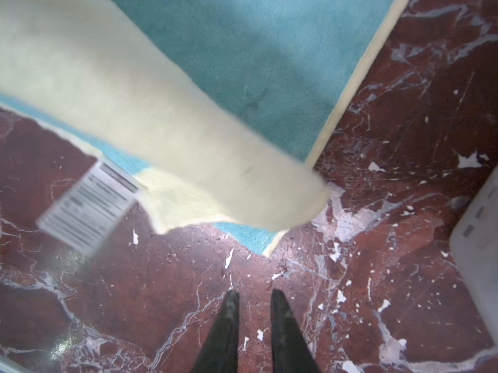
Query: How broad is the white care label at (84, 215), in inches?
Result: roughly 1.7 inches
